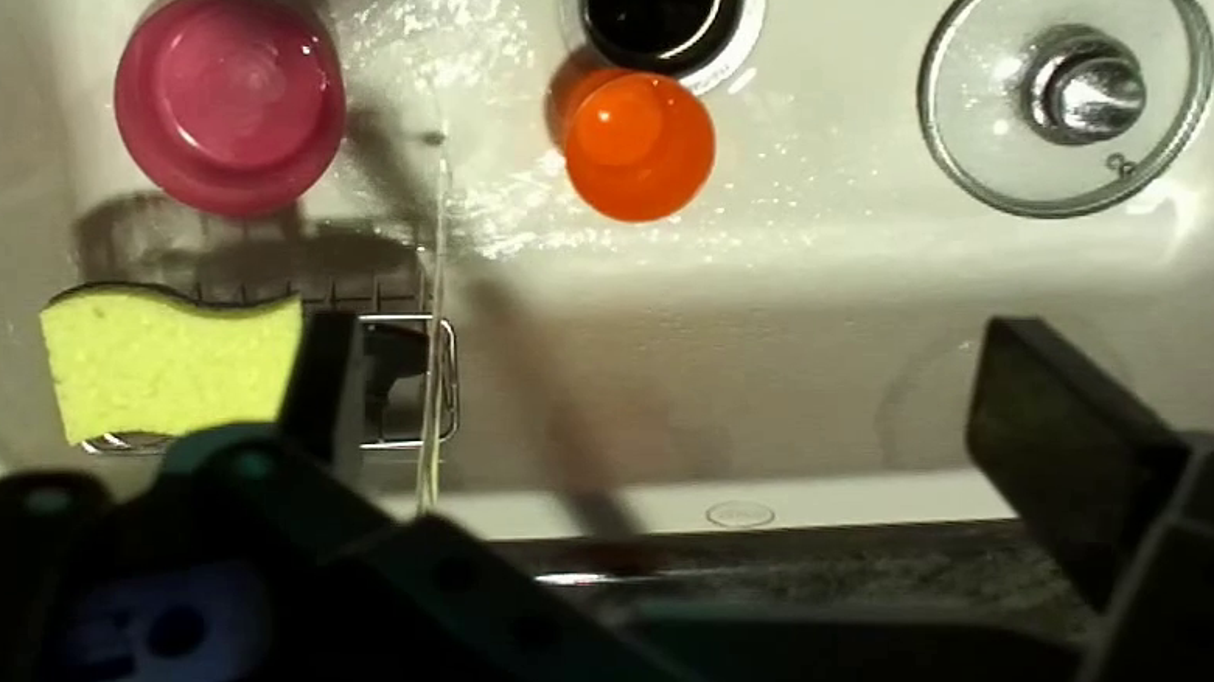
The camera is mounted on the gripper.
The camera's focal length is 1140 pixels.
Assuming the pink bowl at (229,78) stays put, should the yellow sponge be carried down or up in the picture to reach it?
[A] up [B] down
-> [A] up
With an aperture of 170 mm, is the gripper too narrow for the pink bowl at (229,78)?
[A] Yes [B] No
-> [B] No
